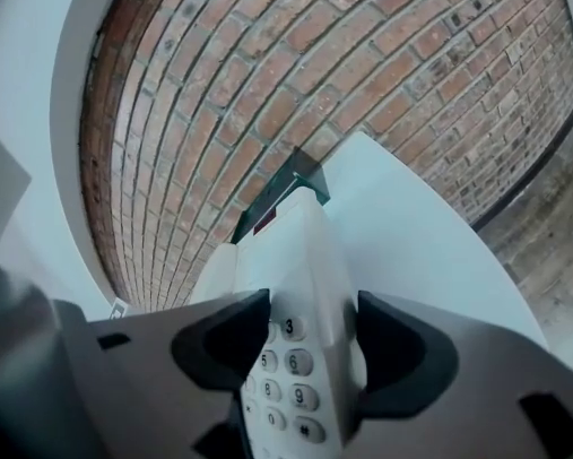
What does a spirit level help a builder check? It helps check whether a surface is perfectly horizontal or vertical.
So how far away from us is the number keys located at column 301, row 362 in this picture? Roughly 8.1 centimetres
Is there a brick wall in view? Yes, a brick wall fills much of the background.
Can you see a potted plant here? No, I don't see a potted plant.
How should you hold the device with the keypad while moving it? I should grip it firmly but gently by its sides, without pressing the keys.
